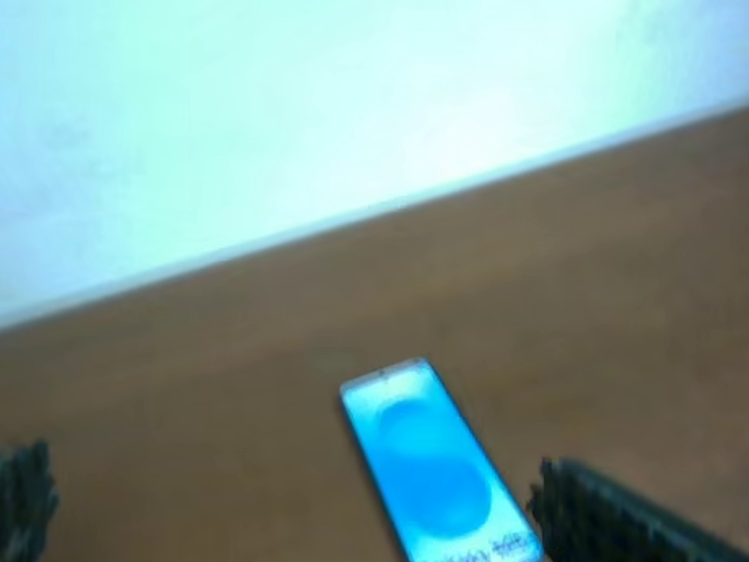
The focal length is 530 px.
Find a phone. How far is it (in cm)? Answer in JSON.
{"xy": [468, 536], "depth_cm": 31.5}
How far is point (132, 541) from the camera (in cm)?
36.1
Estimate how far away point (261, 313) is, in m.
0.51
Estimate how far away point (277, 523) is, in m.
0.35
